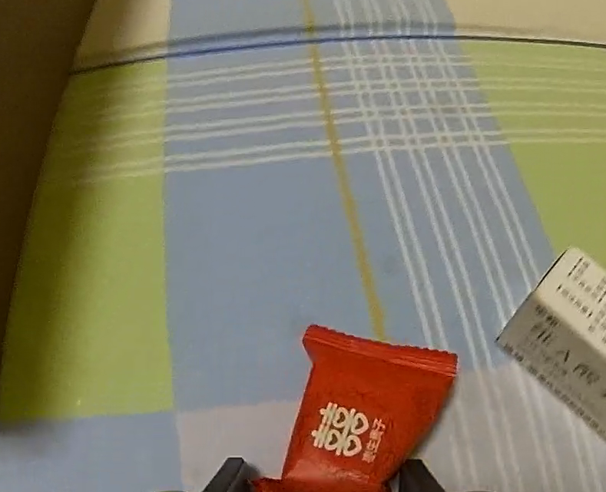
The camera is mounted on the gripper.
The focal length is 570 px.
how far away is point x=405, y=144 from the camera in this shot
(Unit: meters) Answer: 0.229 m
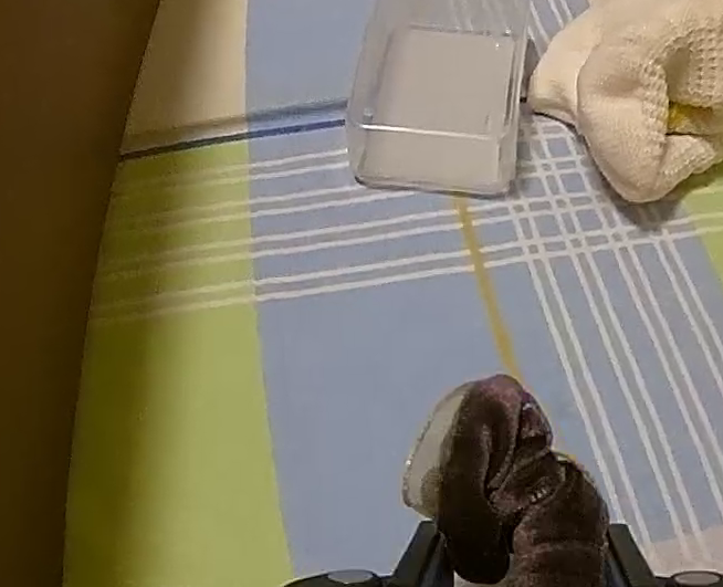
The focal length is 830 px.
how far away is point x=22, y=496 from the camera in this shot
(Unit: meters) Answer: 0.189 m
